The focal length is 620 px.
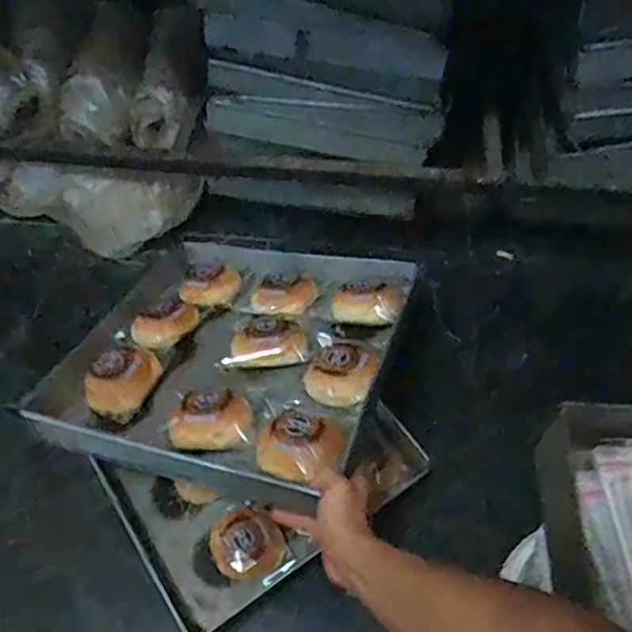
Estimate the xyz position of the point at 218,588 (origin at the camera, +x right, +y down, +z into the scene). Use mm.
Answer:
(-139, 387, 882)

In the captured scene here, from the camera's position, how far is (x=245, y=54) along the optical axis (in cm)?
111.1

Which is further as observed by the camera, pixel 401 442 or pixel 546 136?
pixel 546 136

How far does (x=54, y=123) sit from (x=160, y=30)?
280mm

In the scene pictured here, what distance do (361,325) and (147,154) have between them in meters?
0.604

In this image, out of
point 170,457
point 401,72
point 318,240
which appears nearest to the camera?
point 170,457

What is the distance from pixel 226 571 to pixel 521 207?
2.714 feet

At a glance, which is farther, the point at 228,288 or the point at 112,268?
the point at 112,268

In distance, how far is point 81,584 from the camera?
88.5 cm

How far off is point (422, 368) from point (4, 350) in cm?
74.1

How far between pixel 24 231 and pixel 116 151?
0.243m

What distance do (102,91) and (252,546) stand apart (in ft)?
2.884

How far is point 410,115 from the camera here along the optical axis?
1121 mm

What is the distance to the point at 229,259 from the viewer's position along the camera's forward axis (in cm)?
107.2

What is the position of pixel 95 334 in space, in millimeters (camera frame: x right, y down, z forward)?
(-326, 28, 920)

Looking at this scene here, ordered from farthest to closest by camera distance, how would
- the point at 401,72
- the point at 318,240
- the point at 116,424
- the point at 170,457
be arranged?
the point at 318,240 → the point at 401,72 → the point at 116,424 → the point at 170,457

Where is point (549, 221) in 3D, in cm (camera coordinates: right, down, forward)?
(44.5, -18.1, 118.6)

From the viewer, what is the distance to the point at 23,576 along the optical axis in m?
0.895

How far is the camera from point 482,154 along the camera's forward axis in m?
1.136

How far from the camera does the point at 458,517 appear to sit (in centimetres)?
92.2

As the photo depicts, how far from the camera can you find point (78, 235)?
4.032 feet

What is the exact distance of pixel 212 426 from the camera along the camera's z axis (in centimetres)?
72.6

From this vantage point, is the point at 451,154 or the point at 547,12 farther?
the point at 451,154
